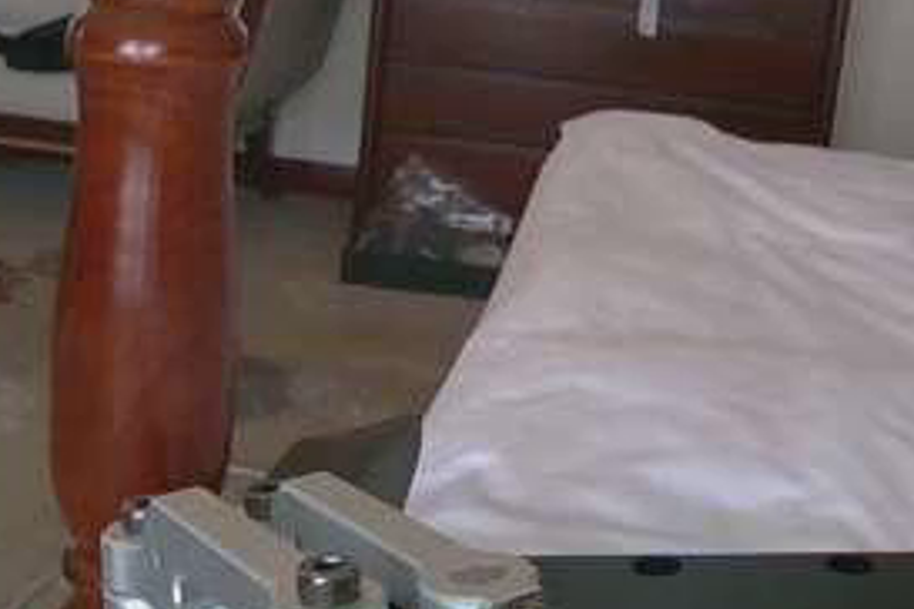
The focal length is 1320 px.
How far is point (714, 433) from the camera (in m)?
0.757
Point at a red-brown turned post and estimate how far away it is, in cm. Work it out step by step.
Location: (148, 262)
Endpoints: (82, 117), (229, 124)
Size in the image = √((229 − 82)² + (124 − 117)²) = 147 px
True size ≈ 7.2 cm
Distance = focal length × true size / size in the image = 1320 × 7.2 / 147 = 64.7 cm
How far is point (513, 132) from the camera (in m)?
3.265
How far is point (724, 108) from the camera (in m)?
3.257
